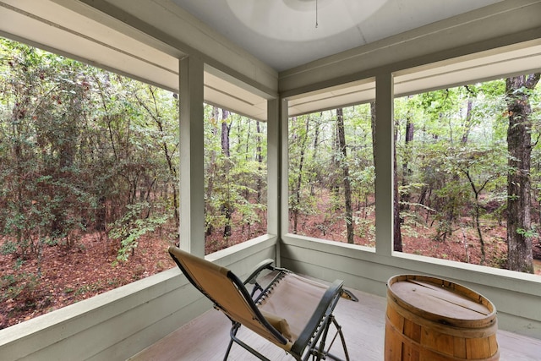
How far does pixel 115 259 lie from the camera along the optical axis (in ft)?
11.3

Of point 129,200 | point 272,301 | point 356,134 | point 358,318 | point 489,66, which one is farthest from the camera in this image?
point 356,134

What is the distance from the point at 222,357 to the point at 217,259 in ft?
2.70

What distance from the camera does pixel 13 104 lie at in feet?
8.14

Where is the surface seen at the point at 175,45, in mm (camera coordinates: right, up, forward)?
(-885, 1259, 1918)

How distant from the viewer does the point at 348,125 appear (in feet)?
17.7

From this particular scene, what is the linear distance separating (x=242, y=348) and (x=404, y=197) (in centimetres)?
476

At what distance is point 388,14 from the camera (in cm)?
205

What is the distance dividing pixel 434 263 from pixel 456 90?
3.87 meters

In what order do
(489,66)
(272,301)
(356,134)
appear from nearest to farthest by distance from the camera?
1. (272,301)
2. (489,66)
3. (356,134)

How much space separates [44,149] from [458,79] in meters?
5.56

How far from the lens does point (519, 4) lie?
72.1 inches

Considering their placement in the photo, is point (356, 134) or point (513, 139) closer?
point (513, 139)

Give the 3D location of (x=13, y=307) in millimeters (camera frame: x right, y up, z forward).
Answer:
(-3147, -1555, 2527)

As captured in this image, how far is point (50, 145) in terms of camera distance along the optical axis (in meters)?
2.75

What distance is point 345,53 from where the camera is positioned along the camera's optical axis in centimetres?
266

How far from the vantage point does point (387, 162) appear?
240 centimetres

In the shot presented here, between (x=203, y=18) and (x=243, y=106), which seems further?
(x=243, y=106)

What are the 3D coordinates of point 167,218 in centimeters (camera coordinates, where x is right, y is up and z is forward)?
(-202, -75, 406)

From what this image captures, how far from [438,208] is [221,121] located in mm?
5438

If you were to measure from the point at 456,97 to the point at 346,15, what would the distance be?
3658 millimetres

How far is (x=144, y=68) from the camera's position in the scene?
2496mm

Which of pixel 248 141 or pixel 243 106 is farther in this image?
pixel 248 141
